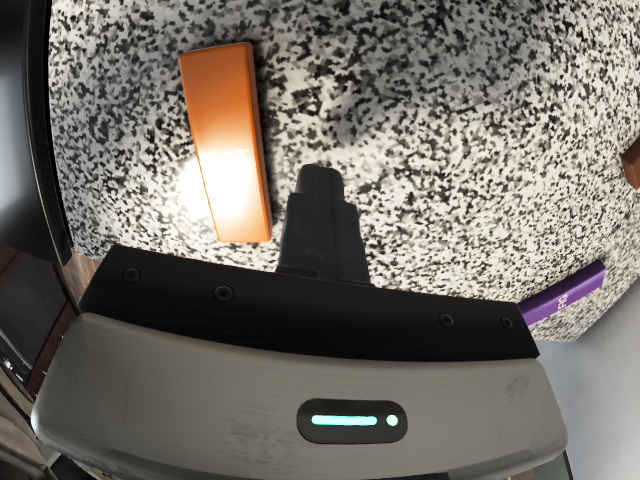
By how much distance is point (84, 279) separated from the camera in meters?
1.596

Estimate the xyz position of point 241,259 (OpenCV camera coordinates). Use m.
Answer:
(-0.059, 0.015, 0.226)

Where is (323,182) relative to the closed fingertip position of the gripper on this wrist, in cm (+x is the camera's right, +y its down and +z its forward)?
(0.3, 0.3, -1.9)

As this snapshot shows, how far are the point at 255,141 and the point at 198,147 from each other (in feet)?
0.105

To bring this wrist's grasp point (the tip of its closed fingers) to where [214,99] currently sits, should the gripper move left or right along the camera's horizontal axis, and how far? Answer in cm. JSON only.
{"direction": "left", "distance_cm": 5.1}

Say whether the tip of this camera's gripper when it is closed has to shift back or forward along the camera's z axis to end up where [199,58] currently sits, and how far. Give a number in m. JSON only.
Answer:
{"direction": "back", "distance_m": 0.029}

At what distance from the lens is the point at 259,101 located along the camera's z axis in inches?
6.00

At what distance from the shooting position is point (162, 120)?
15.5 cm

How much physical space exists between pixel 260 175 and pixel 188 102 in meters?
0.056

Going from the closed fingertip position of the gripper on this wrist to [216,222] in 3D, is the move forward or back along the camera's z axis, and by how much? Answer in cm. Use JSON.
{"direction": "forward", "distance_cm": 3.4}

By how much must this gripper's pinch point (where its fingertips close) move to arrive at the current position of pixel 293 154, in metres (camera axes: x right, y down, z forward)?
(-0.014, -0.022, 0.023)

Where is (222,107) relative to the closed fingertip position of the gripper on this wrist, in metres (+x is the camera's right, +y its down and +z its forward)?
(-0.047, -0.038, -0.012)

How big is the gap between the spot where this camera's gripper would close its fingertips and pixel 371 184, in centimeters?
4.9

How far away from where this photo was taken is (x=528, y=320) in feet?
0.871

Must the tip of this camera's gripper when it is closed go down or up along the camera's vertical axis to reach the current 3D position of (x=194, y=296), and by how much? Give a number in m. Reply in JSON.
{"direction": "down", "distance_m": 0.039}

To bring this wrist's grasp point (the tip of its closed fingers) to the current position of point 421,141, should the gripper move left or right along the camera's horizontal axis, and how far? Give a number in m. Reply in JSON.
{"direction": "right", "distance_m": 0.061}

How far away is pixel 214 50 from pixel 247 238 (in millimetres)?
114

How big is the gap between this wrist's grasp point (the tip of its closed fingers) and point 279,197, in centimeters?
4.8

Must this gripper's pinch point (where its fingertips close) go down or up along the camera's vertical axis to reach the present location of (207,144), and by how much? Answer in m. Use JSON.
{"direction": "up", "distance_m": 0.023}

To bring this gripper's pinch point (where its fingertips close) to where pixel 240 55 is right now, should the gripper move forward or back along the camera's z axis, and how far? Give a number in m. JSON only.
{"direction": "back", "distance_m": 0.028}
